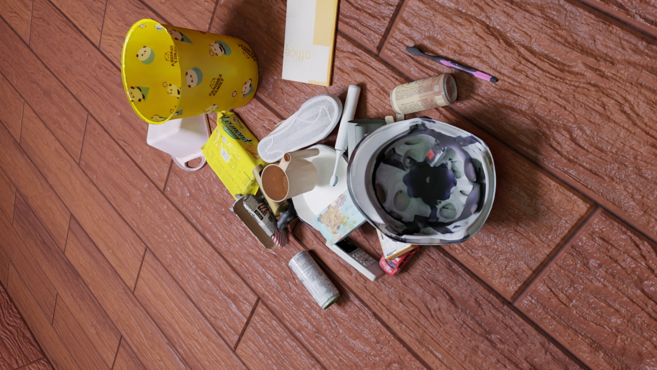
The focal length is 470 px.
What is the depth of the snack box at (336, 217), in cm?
100.6
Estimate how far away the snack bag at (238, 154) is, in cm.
125.4
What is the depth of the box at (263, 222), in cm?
117.2
